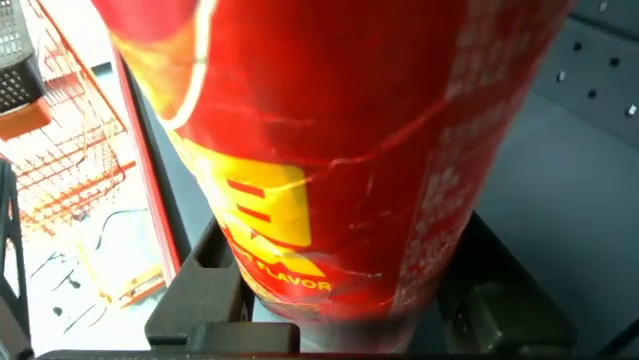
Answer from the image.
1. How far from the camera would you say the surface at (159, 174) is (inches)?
10 in
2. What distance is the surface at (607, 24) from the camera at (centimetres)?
20 cm
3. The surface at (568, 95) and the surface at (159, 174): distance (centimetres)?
31 cm
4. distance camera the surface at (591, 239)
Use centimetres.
19 cm
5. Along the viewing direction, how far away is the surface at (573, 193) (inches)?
8 in
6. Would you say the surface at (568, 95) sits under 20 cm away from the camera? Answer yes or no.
no
